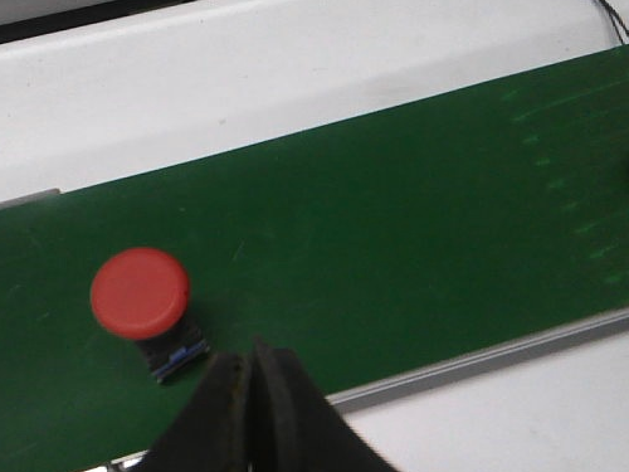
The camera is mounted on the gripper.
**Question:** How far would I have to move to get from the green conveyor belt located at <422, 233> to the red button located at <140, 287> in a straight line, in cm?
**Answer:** 15.3 cm

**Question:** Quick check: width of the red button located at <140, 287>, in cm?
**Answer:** 4.1 cm

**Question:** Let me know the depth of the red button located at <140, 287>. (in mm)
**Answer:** 259 mm

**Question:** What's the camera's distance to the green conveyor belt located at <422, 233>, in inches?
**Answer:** 12.8 in

